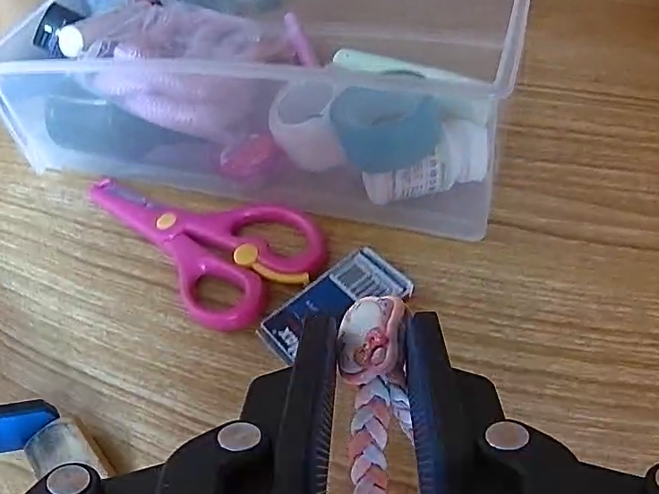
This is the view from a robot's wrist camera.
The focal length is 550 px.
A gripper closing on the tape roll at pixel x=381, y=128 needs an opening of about 4 cm.
